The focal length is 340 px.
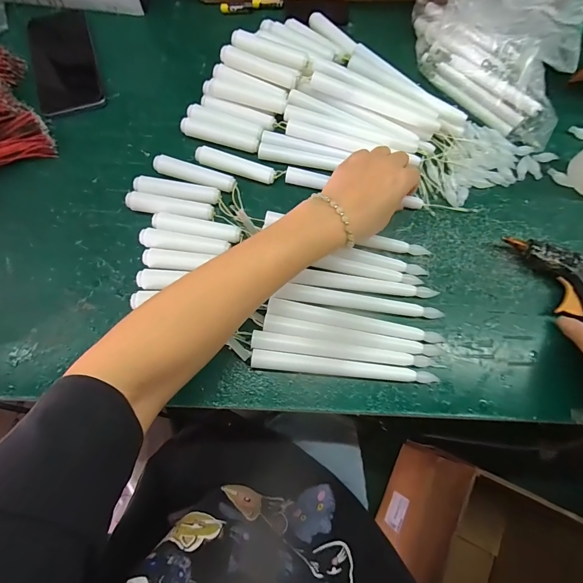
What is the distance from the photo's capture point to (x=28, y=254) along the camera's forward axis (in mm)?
351

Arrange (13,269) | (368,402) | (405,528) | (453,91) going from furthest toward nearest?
(405,528), (453,91), (13,269), (368,402)

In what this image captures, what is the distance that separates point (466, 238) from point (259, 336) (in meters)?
0.24

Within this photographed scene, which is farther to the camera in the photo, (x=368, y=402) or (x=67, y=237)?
(x=67, y=237)

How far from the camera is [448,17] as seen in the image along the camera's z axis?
38.8cm

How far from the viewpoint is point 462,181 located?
37.3 centimetres

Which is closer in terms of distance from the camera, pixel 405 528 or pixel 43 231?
pixel 43 231

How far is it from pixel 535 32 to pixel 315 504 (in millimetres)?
591

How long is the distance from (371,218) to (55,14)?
1.601ft

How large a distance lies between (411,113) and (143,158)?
302 mm

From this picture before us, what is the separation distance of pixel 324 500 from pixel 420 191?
0.37m

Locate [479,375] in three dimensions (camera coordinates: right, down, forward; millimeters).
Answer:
(178, 80, 322)

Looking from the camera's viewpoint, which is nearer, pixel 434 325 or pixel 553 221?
pixel 434 325

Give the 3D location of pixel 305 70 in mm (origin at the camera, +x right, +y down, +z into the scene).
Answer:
(16, -247, 378)

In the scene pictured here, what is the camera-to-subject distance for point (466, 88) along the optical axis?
1.295 ft

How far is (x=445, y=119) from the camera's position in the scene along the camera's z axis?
37.1cm

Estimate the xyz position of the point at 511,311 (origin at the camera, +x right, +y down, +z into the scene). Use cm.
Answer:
(22.1, 2.0, 34.0)

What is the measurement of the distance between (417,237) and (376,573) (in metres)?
0.32

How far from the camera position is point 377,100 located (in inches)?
14.69

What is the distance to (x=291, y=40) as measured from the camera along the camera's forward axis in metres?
0.39

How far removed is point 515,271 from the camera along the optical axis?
353 millimetres

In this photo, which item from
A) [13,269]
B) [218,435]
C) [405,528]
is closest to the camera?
[13,269]

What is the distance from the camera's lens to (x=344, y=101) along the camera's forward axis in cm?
37.4
